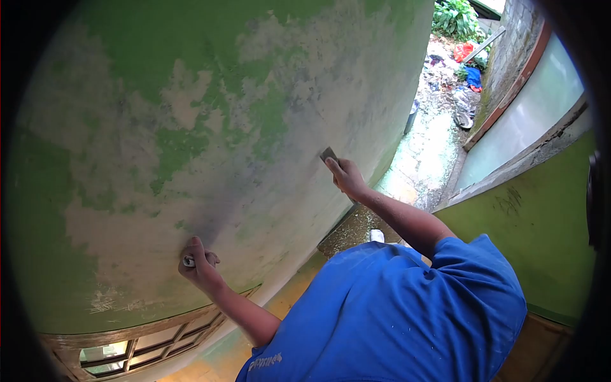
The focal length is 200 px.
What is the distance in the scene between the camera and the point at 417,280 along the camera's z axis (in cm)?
20.3

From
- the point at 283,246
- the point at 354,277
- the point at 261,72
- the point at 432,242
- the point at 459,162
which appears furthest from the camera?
the point at 459,162

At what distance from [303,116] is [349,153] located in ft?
1.078

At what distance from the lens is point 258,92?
0.208m

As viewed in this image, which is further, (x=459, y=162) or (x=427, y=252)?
(x=459, y=162)

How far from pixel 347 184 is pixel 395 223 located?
0.145 metres

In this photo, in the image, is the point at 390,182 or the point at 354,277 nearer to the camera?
the point at 354,277

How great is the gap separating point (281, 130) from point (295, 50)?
0.430 feet

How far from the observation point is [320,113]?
337 mm

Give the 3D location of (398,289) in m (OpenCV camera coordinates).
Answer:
(0.117, 0.110, 0.204)

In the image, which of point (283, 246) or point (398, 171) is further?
point (398, 171)

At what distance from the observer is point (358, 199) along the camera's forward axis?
45.1cm

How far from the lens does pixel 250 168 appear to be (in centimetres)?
30.1

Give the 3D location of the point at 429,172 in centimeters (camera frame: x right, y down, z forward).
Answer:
(125.8, -28.2, 164.5)

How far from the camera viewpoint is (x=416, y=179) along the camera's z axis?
1.658m

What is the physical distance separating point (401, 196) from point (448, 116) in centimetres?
118.5

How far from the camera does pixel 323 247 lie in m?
1.429

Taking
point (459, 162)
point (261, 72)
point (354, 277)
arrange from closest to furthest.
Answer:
point (261, 72), point (354, 277), point (459, 162)

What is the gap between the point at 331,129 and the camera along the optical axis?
0.414 m

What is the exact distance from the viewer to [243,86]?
18.5cm

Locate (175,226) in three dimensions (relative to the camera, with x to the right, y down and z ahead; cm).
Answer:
(-18.9, 3.8, 24.2)

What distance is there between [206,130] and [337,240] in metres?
1.328

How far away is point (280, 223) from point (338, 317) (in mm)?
375
